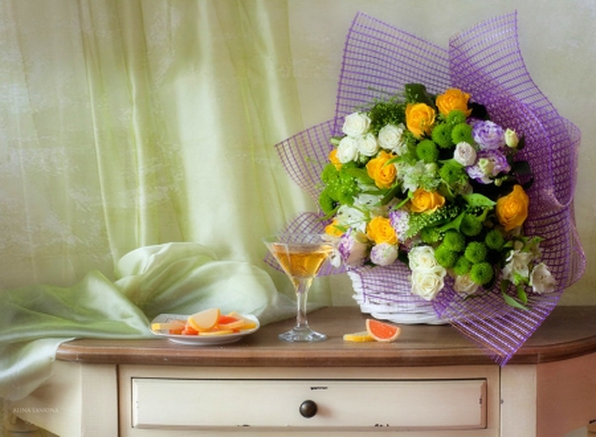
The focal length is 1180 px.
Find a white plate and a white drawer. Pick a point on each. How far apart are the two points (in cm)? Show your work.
White plate: pixel (200, 337), depth: about 181.5 cm
White drawer: pixel (322, 393), depth: about 182.5 cm
Offset in the image plane: about 20.8 cm
Depth offset = 182.5 - 181.5 = 1.0 cm
Straight-line distance = sqrt(offset in the image plane^2 + depth offset^2) = sqrt(20.8^2 + 1.0^2) = 20.8 cm
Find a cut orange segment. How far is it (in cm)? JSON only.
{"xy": [383, 330], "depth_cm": 187.5}
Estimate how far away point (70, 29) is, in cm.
207.0
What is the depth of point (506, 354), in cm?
178.9
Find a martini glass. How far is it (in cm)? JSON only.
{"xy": [299, 274], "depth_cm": 189.0}
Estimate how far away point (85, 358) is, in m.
1.806
